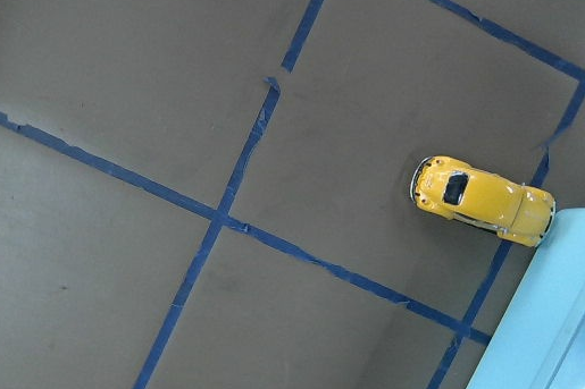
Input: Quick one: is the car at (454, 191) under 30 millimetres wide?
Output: No.
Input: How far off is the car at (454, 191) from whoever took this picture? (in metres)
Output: Its depth is about 0.417 metres.
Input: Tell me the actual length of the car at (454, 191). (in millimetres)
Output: Looks like 116 millimetres.
